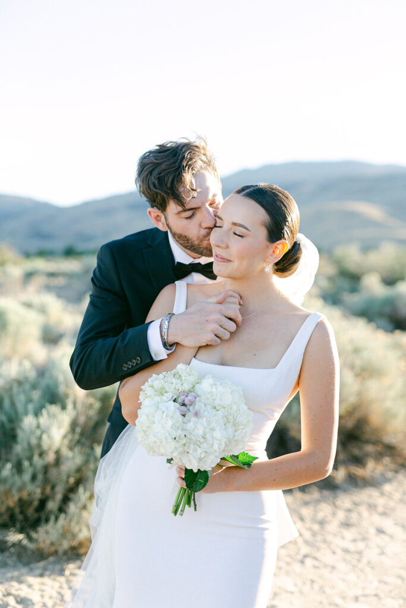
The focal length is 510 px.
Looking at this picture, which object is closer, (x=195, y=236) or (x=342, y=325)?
(x=195, y=236)

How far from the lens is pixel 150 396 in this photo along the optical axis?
1.89 m

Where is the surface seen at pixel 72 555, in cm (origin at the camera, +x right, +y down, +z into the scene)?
(-105, 202, 409)

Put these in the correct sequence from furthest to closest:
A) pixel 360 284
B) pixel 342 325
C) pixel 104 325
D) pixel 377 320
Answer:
pixel 360 284 > pixel 377 320 > pixel 342 325 > pixel 104 325

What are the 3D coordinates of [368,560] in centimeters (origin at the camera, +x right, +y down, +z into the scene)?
(150, 232, 463)

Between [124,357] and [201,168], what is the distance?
3.75ft

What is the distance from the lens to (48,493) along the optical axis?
4.28 metres

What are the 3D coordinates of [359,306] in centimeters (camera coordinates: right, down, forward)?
(380, 5, 1237)

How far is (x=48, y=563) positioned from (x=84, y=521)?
1.28ft

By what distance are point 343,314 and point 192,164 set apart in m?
9.73

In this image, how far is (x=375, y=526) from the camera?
5.14 m

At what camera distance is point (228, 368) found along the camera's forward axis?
216cm

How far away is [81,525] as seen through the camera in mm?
4098

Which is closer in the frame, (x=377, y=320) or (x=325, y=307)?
(x=325, y=307)

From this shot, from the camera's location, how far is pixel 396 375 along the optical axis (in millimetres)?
7020

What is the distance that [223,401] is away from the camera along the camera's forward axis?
1816 mm

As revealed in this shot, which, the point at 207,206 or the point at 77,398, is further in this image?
the point at 77,398

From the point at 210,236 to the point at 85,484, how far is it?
2.90 m

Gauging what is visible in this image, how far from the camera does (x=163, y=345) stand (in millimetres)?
2227

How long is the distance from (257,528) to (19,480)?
267 cm

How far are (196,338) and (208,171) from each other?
1104 millimetres

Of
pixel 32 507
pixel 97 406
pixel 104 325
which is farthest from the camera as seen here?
pixel 97 406

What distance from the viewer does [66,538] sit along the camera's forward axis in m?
4.06
